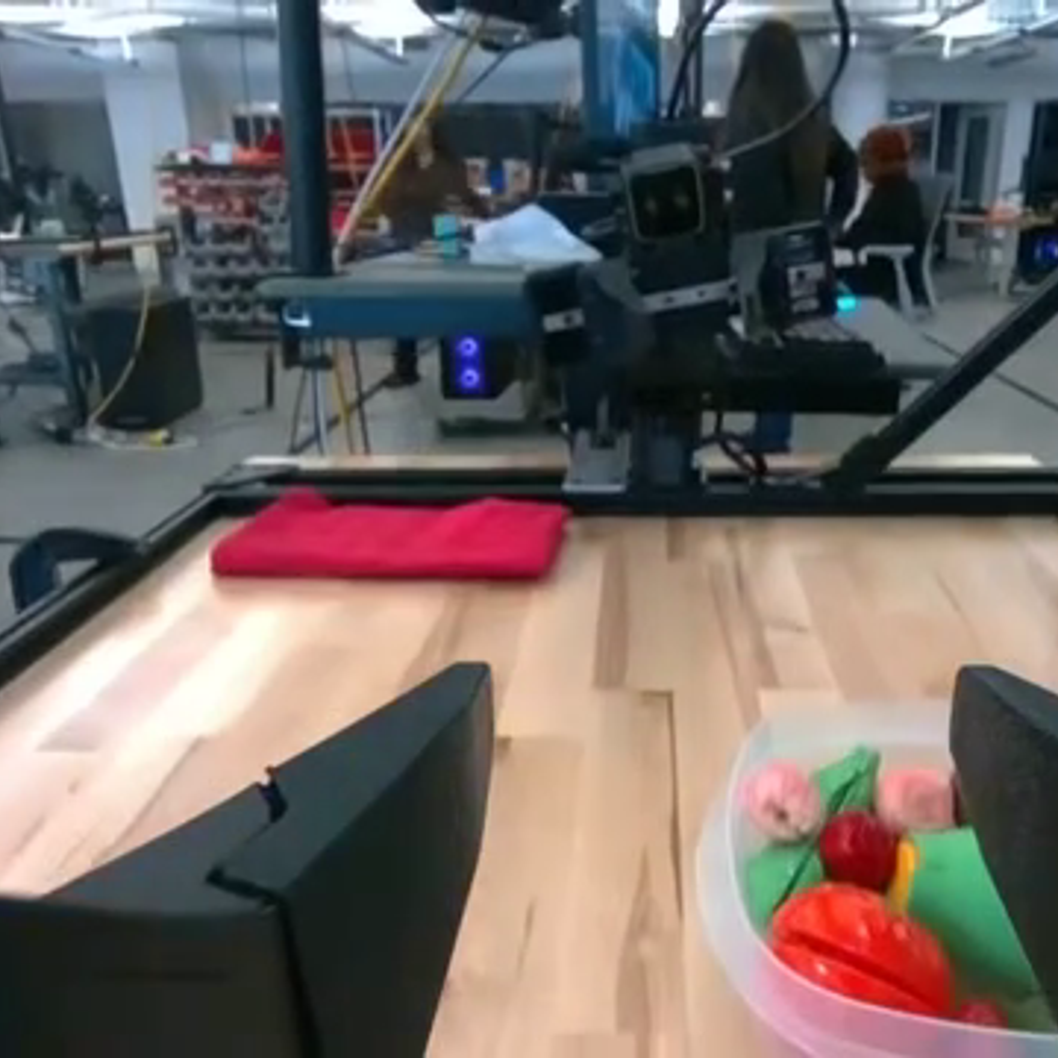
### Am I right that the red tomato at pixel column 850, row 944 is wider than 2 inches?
nope

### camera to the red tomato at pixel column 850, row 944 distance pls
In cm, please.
27.6 centimetres

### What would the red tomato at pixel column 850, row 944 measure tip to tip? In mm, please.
54 millimetres

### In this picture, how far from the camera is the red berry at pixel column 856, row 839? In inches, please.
13.1 inches

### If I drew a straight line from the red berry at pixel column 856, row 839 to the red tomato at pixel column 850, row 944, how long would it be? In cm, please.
5.9 centimetres

